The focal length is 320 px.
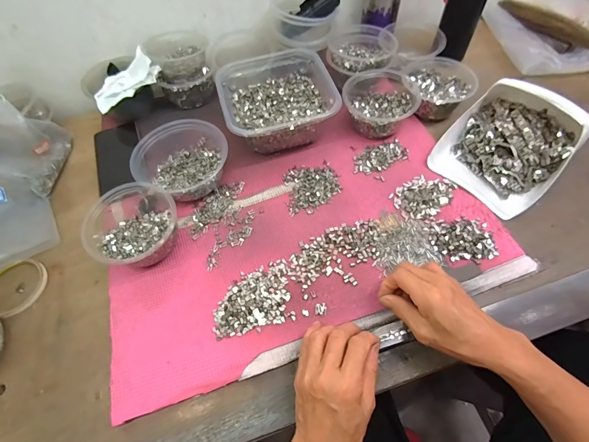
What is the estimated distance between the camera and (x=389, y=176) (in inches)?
19.24

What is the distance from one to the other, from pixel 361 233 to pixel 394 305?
0.116 m

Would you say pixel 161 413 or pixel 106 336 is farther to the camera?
pixel 106 336

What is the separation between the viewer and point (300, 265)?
1.385 ft

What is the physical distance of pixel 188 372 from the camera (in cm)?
36.8

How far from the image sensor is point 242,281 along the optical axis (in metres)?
0.415

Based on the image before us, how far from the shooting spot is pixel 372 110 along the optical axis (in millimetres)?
540

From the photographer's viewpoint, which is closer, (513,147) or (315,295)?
(315,295)

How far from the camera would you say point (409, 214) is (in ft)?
1.481

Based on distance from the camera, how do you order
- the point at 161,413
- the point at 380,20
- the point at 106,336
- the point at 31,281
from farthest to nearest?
the point at 380,20, the point at 31,281, the point at 106,336, the point at 161,413

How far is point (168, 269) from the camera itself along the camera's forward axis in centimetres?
43.5

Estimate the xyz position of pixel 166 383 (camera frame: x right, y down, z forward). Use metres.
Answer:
(-0.143, 0.182, 0.361)

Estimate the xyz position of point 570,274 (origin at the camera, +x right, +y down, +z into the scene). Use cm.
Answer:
(34.0, 6.6, 39.7)

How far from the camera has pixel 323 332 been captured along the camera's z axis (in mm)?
336

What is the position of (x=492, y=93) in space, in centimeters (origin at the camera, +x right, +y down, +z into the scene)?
(31.4, -20.2, 51.1)

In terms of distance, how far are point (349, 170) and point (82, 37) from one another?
495 millimetres

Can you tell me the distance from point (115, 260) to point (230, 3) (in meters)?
0.482

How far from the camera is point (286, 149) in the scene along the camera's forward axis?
0.524 m

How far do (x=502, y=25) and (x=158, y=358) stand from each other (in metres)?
0.822

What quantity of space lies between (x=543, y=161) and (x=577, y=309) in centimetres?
20.3

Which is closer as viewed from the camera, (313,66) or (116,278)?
(116,278)

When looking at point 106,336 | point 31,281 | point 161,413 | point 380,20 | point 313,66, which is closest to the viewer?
point 161,413

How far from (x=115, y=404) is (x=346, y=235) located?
333 mm
